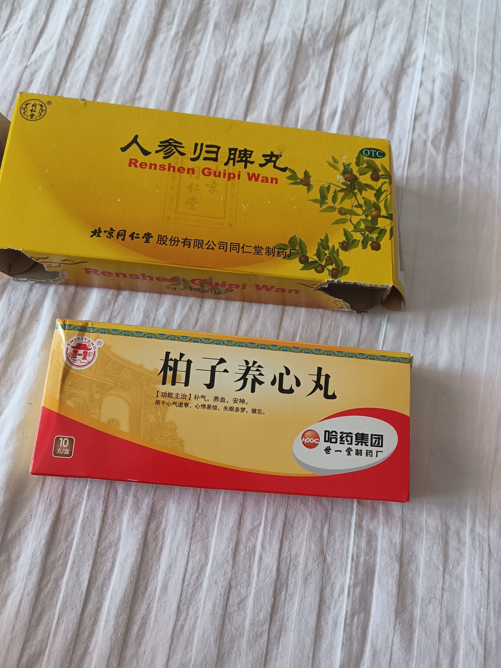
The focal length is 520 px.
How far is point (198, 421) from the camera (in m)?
0.220
